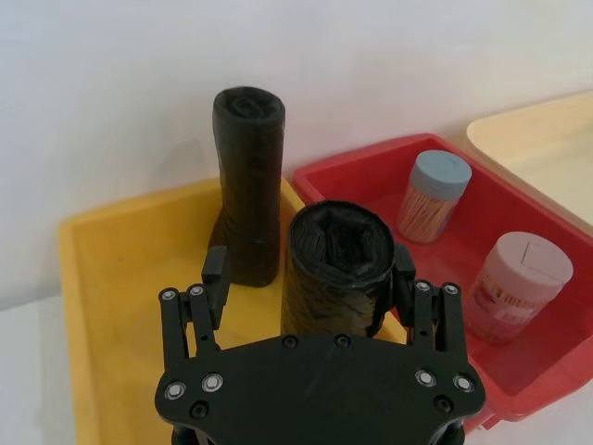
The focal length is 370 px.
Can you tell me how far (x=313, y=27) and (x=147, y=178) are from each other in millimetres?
175

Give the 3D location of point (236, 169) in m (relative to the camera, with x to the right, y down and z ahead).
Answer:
(-0.039, -0.036, 0.240)

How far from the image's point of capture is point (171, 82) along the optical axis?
252 millimetres

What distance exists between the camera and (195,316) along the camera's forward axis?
0.142 m

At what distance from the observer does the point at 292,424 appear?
9.2 cm

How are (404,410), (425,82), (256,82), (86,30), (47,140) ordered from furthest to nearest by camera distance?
(425,82) → (256,82) → (47,140) → (86,30) → (404,410)

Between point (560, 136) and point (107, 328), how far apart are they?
0.637 metres

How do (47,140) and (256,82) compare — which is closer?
(47,140)

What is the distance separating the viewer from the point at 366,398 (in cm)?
9.8

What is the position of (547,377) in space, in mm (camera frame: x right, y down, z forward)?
(144, 88, 206)

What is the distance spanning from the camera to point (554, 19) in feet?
1.283

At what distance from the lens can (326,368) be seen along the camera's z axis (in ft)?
0.349

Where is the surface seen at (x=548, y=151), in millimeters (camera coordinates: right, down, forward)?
(383, -109, 545)

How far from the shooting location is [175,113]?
26.9cm

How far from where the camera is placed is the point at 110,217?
0.293 metres

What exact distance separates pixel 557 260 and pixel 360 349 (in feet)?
0.720

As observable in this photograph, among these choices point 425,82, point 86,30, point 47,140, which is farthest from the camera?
point 425,82

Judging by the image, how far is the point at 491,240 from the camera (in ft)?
1.214

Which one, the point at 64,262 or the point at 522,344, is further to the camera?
the point at 522,344

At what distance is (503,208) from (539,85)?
22.7 cm

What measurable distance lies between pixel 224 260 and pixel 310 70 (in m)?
0.194

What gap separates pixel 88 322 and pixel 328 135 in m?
0.250

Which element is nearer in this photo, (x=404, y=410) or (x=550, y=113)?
(x=404, y=410)
